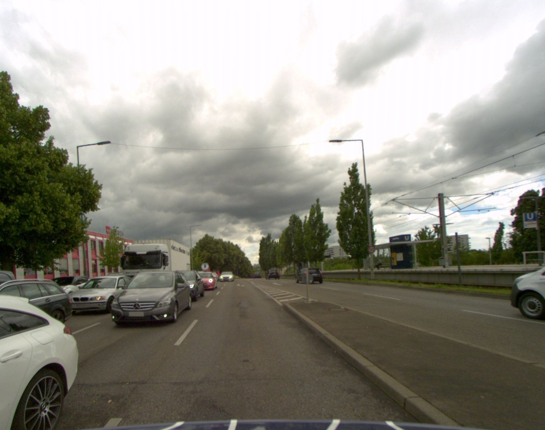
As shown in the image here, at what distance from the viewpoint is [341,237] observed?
2782cm

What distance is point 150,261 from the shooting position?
1895cm

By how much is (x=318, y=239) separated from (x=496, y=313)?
27539 mm

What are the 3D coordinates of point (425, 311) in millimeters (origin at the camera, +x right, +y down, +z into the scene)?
(5002, 3235, 10325)

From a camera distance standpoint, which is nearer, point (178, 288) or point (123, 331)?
point (123, 331)

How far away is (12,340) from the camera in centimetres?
240

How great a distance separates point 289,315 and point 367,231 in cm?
1855

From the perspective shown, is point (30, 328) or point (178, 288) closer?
point (30, 328)

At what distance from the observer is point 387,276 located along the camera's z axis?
107 ft

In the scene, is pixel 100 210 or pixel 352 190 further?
pixel 352 190

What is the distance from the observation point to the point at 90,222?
1936 cm

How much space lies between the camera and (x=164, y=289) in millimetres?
8695

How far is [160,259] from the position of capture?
1839 cm

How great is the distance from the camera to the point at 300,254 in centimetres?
4263

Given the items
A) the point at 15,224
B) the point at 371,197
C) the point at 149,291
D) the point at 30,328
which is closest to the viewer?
the point at 30,328

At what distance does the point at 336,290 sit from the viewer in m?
18.7

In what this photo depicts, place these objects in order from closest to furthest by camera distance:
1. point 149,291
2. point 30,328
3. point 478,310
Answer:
point 30,328, point 149,291, point 478,310

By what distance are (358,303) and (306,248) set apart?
25.2 meters

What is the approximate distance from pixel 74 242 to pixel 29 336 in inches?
735

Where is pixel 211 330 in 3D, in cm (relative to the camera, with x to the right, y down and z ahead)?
(-165, 308, 760)

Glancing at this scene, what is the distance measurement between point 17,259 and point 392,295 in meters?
22.0

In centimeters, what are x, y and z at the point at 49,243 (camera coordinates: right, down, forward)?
(-1375, 165, 1709)

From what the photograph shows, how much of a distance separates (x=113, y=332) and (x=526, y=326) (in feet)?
34.0
